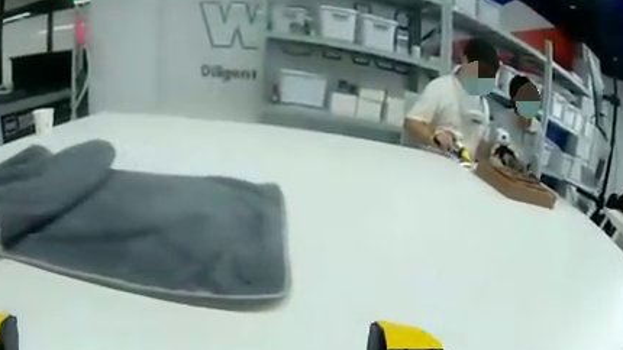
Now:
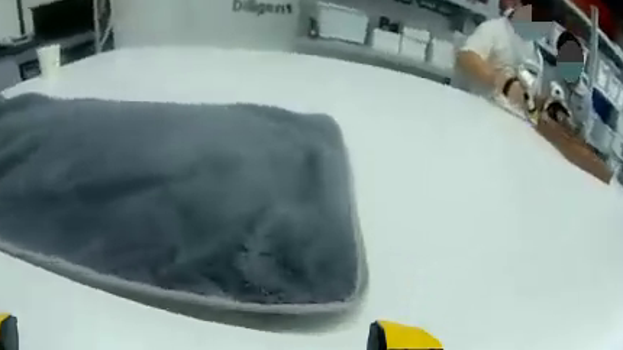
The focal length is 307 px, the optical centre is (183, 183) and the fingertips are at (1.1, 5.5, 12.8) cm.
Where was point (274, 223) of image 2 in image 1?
[233, 254]
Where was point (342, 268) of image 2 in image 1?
[276, 278]
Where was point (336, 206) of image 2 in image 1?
[273, 244]
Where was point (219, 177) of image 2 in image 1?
[197, 227]
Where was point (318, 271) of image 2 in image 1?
[260, 280]
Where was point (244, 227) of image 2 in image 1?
[214, 257]
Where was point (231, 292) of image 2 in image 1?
[208, 290]
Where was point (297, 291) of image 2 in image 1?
[248, 290]
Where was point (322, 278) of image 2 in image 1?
[263, 283]
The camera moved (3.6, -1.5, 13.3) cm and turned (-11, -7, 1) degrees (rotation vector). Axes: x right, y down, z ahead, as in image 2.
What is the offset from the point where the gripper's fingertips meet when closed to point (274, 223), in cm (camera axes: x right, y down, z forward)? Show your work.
In image 1: (233, 254)
Lens distortion: small
With the camera's turn undone = (233, 254) rotated by (11, 7, -1) degrees = (272, 194)
Disparity in y = 194 - 223 = -29 px
Pixels from centre = 194 - 183 = 11 px
Depth = (focal length * move down - pixels from centre * move ahead) / disparity = (307 * (-1.5) - 11 * 13.3) / (-29) = (-460.5 - 146.3) / (-29) = -606.8 / (-29) = 20.9 cm
Right of the camera ~ 6.5 cm
Down from the camera ~ 2.8 cm
From the fingertips = (right, down, depth) - fingertips = (6.5, 2.8, 20.9) - (1.1, 5.5, 12.8) = (5.4, -2.7, 8.1) cm
Would the fingertips close on that exact spot? no
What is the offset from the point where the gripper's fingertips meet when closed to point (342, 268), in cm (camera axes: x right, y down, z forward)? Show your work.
In image 1: (276, 278)
Lens distortion: noticeable, but triangulation still works here
With the camera's turn undone = (276, 278) rotated by (11, 7, -1) degrees = (315, 217)
Disparity in y = 217 - 268 = -51 px
Pixels from centre = 217 - 183 = 34 px
Depth = (focal length * move down - pixels from centre * move ahead) / disparity = (307 * (-1.5) - 34 * 13.3) / (-51) = (-460.5 - 452.2) / (-51) = -912.7 / (-51) = 17.9 cm
Right of the camera ~ 10.6 cm
Down from the camera ~ 5.7 cm
From the fingertips = (right, down, depth) - fingertips = (10.6, 5.7, 17.9) - (1.1, 5.5, 12.8) = (9.5, 0.2, 5.1) cm
Would the fingertips close on that exact spot? no
